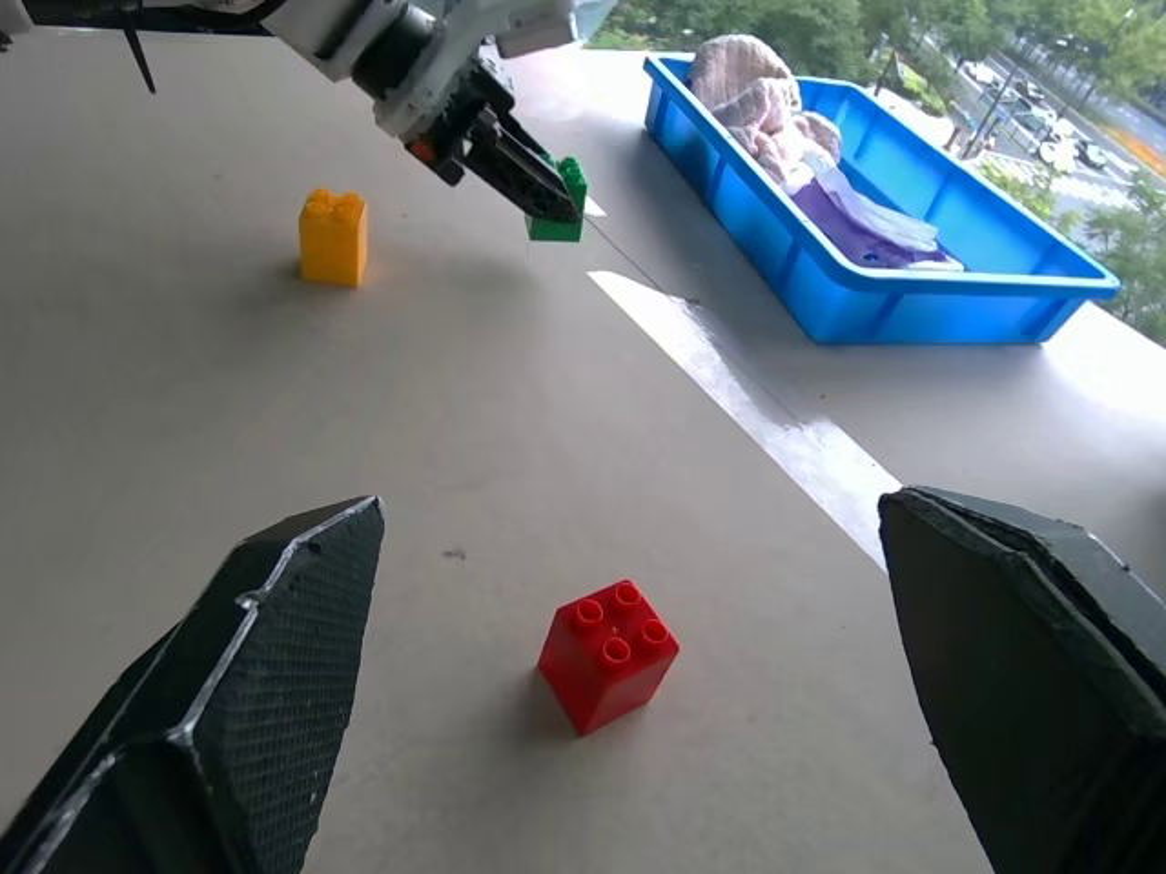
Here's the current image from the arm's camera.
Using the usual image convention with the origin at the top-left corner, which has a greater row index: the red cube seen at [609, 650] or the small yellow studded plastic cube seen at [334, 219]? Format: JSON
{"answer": "the red cube"}

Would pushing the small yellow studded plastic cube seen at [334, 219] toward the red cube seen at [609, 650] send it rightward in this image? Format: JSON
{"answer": "yes"}

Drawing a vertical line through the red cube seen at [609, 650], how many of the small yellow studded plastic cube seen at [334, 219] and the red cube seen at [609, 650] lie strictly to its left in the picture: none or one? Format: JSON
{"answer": "one"}

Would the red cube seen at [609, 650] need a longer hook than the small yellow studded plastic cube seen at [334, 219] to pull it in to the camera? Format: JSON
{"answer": "no"}

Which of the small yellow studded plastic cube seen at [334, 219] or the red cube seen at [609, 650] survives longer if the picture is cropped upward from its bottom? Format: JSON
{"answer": "the small yellow studded plastic cube"}

